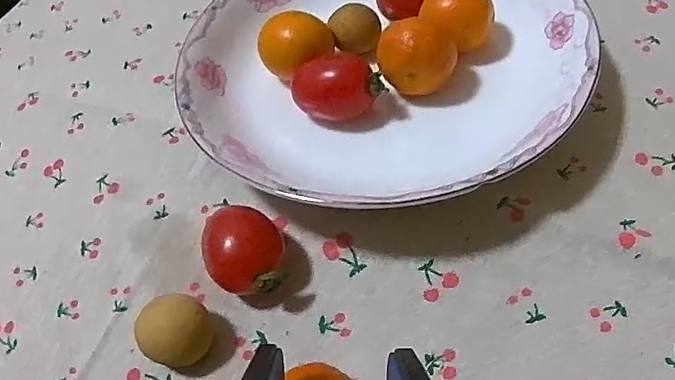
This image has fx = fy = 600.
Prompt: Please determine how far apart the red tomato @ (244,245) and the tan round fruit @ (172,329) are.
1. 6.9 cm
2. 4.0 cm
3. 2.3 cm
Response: 2

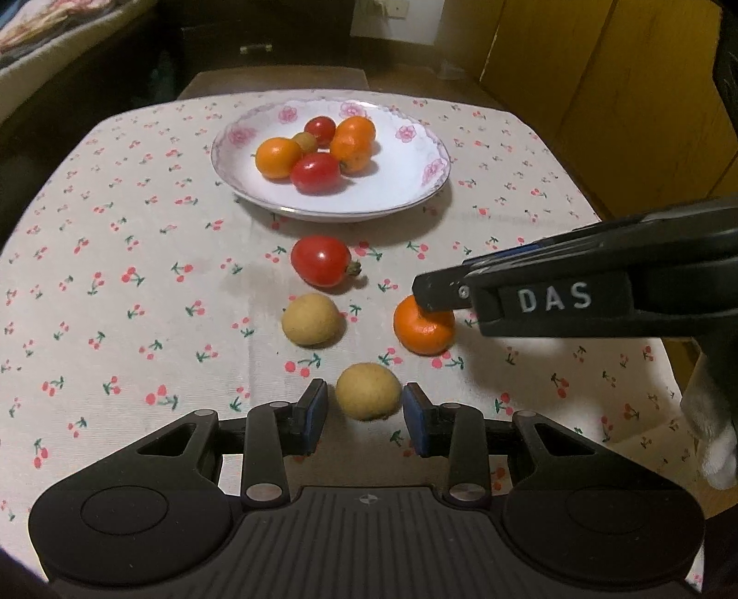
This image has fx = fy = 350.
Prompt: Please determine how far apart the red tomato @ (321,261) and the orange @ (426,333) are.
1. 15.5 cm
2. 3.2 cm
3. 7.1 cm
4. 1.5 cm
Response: 3

